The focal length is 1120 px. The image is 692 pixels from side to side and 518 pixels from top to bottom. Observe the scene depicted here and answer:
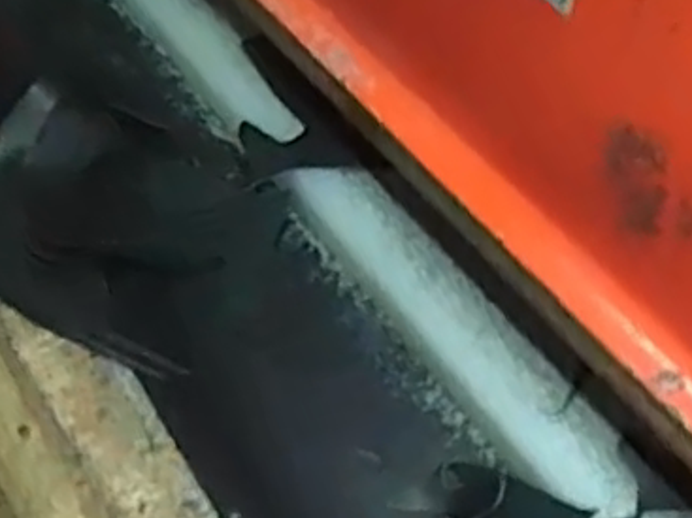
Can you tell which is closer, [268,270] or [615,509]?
[615,509]

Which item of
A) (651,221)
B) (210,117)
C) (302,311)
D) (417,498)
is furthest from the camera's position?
(210,117)

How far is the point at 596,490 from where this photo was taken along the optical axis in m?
0.533

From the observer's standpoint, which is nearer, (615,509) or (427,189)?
(615,509)

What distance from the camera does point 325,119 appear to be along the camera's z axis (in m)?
0.686

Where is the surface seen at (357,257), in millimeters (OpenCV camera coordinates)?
(6, -1, 651)

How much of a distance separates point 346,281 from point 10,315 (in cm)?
19.2

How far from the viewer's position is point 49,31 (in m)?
0.784

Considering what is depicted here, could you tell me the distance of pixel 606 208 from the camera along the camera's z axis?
52.8 cm

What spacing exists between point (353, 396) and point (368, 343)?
35mm

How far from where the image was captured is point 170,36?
2.530 feet

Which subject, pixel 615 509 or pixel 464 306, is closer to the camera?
pixel 615 509

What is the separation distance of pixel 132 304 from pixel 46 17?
0.923 feet

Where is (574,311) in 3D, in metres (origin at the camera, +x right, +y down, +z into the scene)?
(0.110, 0.026, 0.554)

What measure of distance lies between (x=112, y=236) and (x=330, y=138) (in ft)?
0.473

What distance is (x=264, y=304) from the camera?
2.110 ft

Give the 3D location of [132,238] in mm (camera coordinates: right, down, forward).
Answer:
(-125, -12, 657)

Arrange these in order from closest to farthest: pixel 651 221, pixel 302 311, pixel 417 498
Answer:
pixel 651 221
pixel 417 498
pixel 302 311

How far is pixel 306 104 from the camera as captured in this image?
692 mm

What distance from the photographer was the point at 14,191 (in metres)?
0.661

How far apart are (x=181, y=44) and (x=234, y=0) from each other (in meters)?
0.058

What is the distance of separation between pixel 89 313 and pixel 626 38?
1.047 feet

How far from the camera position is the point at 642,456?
1.790ft
